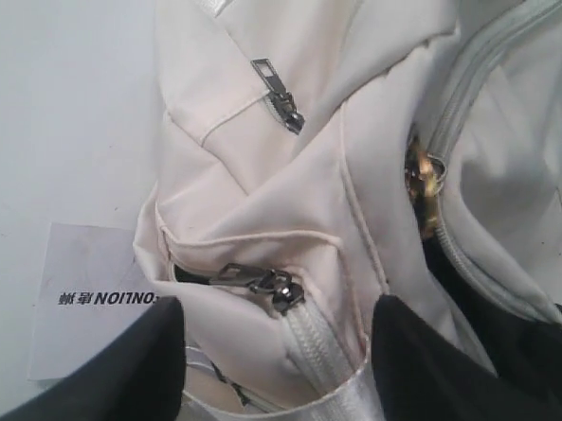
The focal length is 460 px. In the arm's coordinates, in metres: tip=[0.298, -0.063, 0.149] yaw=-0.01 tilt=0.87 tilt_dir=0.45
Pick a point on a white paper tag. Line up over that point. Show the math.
White paper tag: pixel (96, 290)
Where the gripper would land: (64, 275)
Offset right in the image: about 0.014 m
Offset up in the image: about -0.009 m
Image right, in the arm's axes = (cos(yaw), sin(yaw)) = (cos(-0.01), sin(-0.01)) = (1.000, -0.010)
Image up, in the arm's axes = (-sin(yaw), cos(yaw)) = (0.010, 1.000)
Move = offset right * image right + offset up * image up = 0.014 * (1.000, -0.010) + (-0.009) * (0.010, 1.000) = (0.014, -0.009) m
Target = tip + move = (0.298, -0.063) + (0.014, -0.009) = (0.312, -0.072) m
Length of the move = sqrt(0.014^2 + (-0.009)^2) = 0.017 m
Lined up before moving (within 0.02 m)? 0.017 < 0.02, so yes
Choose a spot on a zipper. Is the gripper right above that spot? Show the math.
Zipper: pixel (281, 103)
Where the gripper would land: (64, 275)
Offset right in the image: about 0.072 m
Offset up in the image: about 0.079 m
Image right, in the arm's axes = (cos(yaw), sin(yaw)) = (cos(-0.01), sin(-0.01)) = (1.000, -0.010)
Image up, in the arm's axes = (-sin(yaw), cos(yaw)) = (0.010, 1.000)
Move = offset right * image right + offset up * image up = 0.072 * (1.000, -0.010) + 0.079 * (0.010, 1.000) = (0.073, 0.078) m
Target = tip + move = (0.298, -0.063) + (0.073, 0.078) = (0.371, 0.015) m
Length of the move = sqrt(0.073^2 + 0.078^2) = 0.107 m
Lined up (within 0.02 m)? 0.107 >= 0.02, so no
